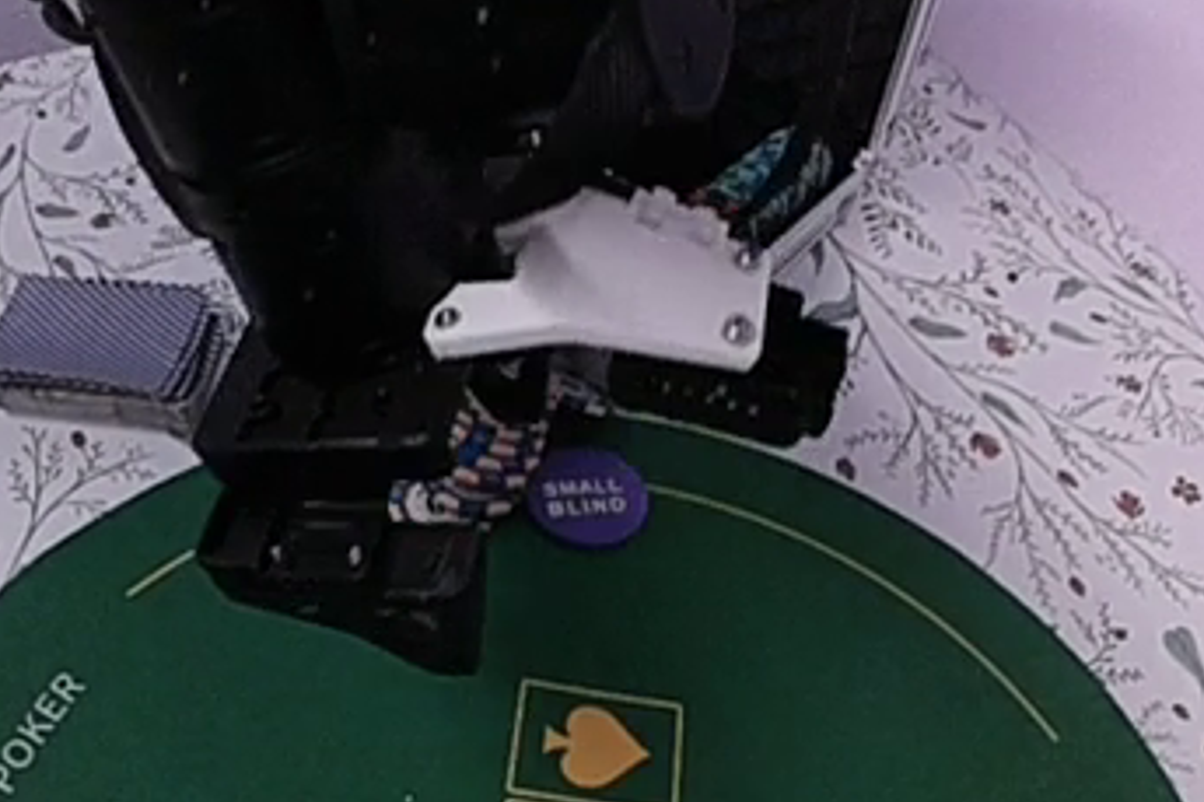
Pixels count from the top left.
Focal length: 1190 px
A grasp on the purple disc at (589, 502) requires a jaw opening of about 4.7 cm.
